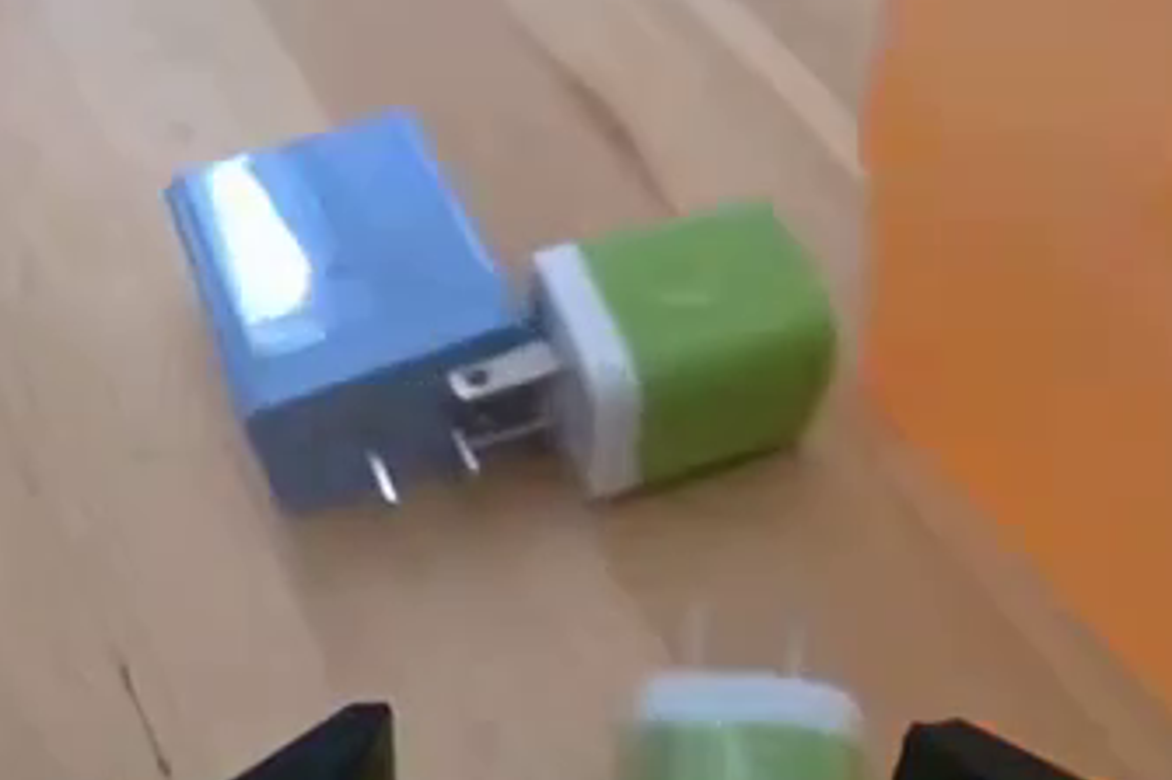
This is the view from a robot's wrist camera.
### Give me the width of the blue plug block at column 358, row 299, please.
approximately 4.4 cm

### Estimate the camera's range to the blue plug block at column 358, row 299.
approximately 17.2 cm

